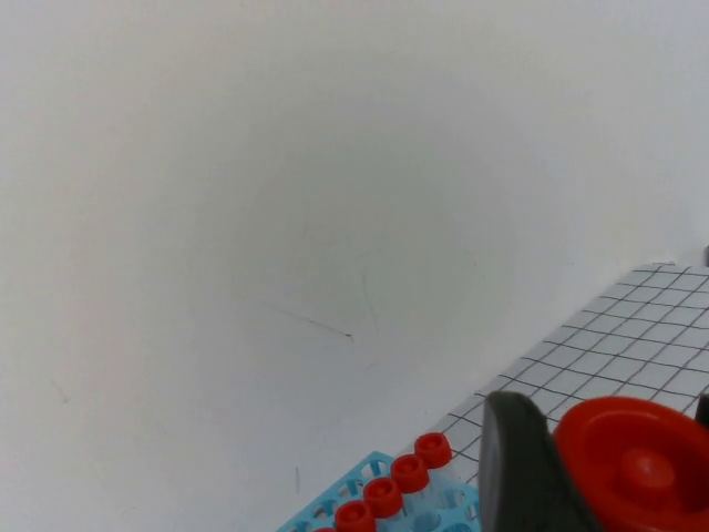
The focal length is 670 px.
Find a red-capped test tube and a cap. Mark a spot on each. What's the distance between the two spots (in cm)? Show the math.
Red-capped test tube: at (410, 473), depth ~ 53.1 cm
Cap: at (432, 446), depth ~ 56.1 cm
Gap in the image plane ~ 2.5 cm
Depth gap = 56.1 - 53.1 = 3.0 cm
Total distance = sqrt(gap in the image plane**2 + depth gap**2) = sqrt(2.5**2 + 3.0**2) = 3.9 cm
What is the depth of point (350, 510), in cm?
50.9
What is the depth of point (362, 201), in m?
0.676
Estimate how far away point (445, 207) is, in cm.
74.9
